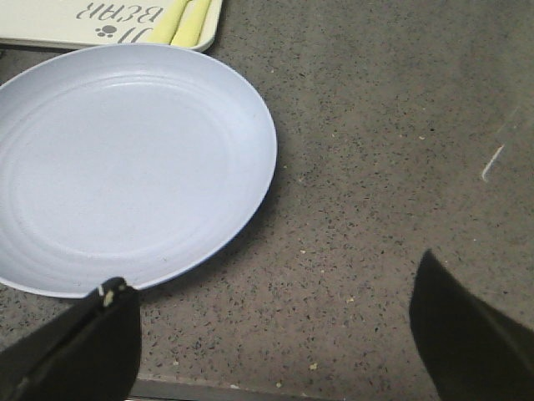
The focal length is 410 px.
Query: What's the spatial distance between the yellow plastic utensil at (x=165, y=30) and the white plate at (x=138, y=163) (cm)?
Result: 16.4 centimetres
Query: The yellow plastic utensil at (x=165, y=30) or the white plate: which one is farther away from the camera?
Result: the yellow plastic utensil
